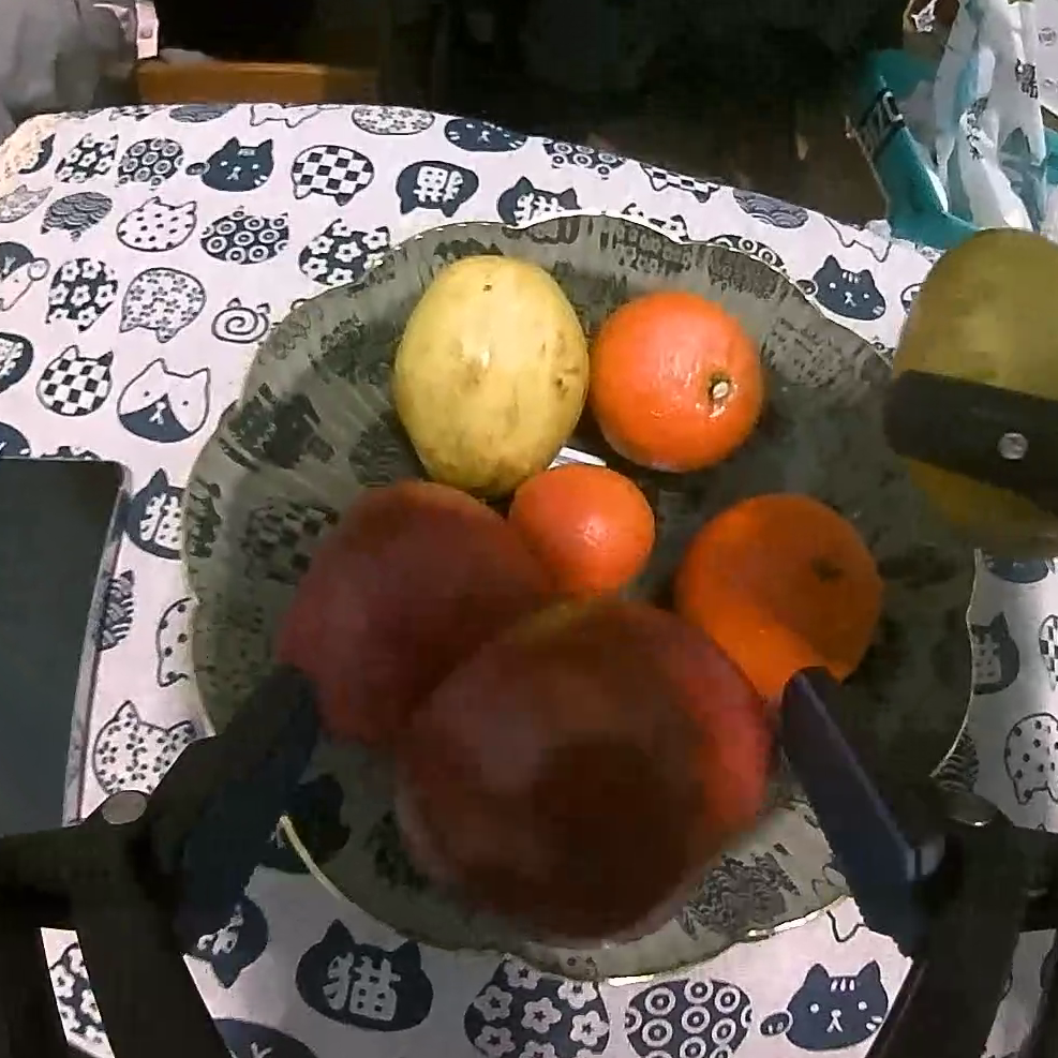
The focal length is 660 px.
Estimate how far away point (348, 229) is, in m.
0.272
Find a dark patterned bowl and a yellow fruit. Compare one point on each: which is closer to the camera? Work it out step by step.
Dark patterned bowl: pixel (309, 433), depth ≈ 23.7 cm
Yellow fruit: pixel (493, 341), depth ≈ 19.2 cm
Depths: 19.2 < 23.7
Closer: yellow fruit
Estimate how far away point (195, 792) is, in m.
0.073
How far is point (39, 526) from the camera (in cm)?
19.4
